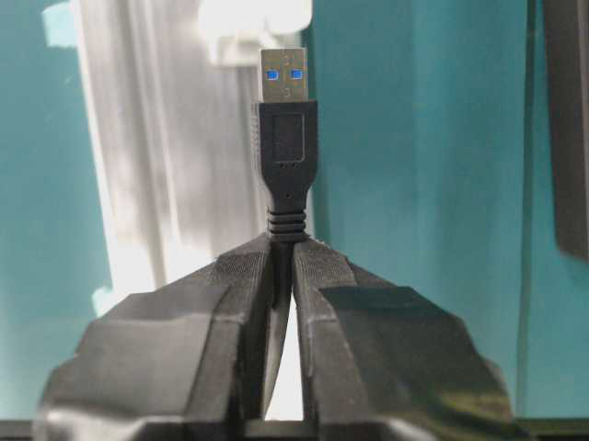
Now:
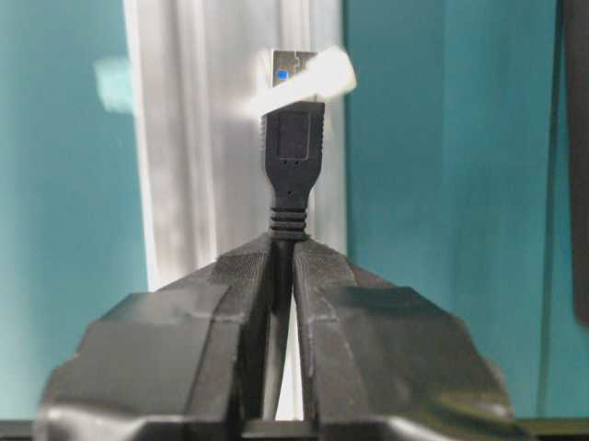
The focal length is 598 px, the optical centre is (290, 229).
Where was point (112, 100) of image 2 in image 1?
[56, 38]
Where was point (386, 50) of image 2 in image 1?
out of view
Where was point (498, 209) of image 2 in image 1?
[473, 138]
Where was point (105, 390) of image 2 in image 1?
on the gripper
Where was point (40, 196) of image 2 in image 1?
out of view
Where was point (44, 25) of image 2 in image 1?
out of view
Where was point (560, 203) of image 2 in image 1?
[538, 128]
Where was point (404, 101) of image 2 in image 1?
[369, 26]
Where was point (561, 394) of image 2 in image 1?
[544, 324]
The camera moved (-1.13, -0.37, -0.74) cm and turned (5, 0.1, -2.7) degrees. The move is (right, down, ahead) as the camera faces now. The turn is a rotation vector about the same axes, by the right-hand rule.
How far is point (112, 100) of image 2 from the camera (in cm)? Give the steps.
In image 1: (56, 38)
Lens distortion: small
Corrected for the turn = (56, 38) rotated by (-5, -0.1, 2.7) degrees = (68, 84)
Shift in x = 68 - 112 = -44 px
Pixels from centre = 68 - 290 = -222 px
Depth = (focal length · move right - pixels from centre · move ahead) / shift = (598 · (-1.13) - (-222) · (-0.74)) / (-44) = (-675.74 - 164.28) / (-44) = -840.02 / (-44) = 19.1 cm
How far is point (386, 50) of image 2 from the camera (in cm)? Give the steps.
In image 1: out of view, so can't triangulate
Estimated depth ≈ 20.3 cm
